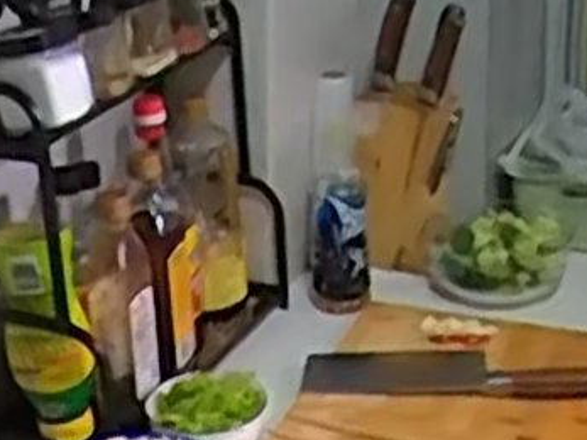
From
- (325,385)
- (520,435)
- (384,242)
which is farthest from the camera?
(384,242)

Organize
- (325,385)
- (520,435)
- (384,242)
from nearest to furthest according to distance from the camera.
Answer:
1. (520,435)
2. (325,385)
3. (384,242)

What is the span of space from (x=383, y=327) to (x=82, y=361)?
1.306 ft

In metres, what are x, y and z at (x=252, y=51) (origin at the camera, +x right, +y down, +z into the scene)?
(-0.043, -0.178, 1.319)

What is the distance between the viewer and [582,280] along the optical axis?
1.409m

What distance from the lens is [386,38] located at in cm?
139.6

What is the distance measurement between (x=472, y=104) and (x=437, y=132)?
0.170ft

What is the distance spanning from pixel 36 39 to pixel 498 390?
0.558 metres

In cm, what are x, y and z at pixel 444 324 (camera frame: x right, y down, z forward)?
(16.3, 11.3, 136.5)

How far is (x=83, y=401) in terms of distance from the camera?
1.168 m

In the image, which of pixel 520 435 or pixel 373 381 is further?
pixel 373 381

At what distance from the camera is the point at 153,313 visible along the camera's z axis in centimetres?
118.6

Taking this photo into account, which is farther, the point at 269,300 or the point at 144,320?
the point at 269,300

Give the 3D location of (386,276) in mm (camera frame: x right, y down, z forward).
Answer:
(109, 67, 1483)

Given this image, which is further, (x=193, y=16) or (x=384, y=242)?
(x=384, y=242)

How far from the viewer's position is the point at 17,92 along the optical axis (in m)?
1.029

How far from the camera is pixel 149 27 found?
3.833 feet

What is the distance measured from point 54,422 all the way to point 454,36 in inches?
23.69

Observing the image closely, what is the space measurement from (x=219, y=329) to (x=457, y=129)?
1.180 ft

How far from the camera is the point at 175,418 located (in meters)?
1.154

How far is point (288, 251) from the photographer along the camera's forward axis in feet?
4.650

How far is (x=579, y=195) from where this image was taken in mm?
1478

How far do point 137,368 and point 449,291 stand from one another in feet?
1.376
